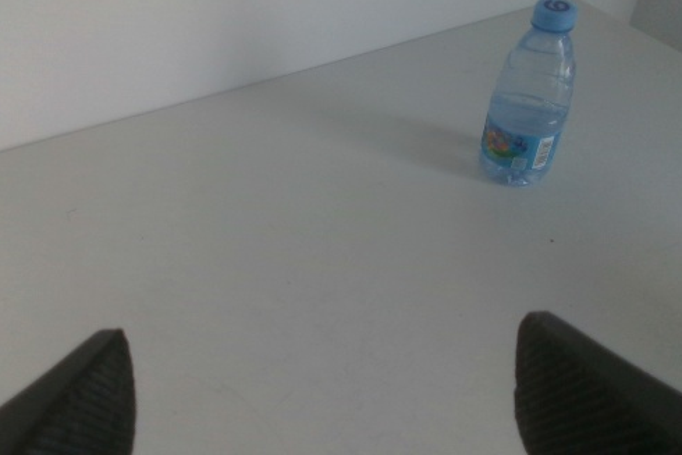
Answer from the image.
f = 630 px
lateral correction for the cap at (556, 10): right
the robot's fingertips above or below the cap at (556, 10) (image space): below
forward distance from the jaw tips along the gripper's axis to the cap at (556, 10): 38.6 centimeters
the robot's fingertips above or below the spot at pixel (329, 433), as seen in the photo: above
